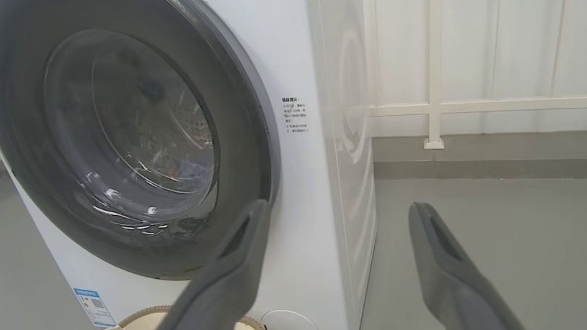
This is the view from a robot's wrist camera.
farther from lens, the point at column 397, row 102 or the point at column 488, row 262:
The point at column 397, row 102.
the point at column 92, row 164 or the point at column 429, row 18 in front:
The point at column 92, row 164.
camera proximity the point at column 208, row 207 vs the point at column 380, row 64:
The point at column 208, row 207.
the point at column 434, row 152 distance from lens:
131 cm.
